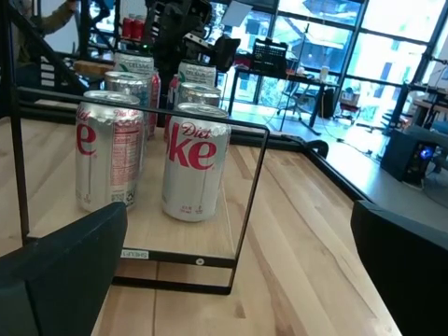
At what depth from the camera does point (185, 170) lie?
1.034 feet

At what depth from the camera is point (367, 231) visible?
97mm

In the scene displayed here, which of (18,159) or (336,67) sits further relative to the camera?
(336,67)

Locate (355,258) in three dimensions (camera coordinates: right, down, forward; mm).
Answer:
(178, 123, 415)

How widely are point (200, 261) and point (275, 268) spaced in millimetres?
110

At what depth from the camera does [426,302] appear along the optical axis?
75mm

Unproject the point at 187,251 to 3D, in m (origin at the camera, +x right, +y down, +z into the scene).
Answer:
(-0.036, 0.082, 0.299)

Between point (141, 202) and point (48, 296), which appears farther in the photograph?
point (141, 202)

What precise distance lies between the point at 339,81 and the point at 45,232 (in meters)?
4.478

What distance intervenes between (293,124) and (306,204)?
3921 millimetres

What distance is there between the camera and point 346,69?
415.6 centimetres

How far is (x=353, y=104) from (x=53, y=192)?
452.1cm

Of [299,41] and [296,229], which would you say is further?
[299,41]

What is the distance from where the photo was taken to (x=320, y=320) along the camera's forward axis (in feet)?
1.005

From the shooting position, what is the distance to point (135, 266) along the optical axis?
31.7 cm

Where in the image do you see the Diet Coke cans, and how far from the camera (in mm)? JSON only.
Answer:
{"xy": [196, 159], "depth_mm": 309}

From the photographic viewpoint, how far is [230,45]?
0.561m

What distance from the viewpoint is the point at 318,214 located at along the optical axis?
53.6 cm
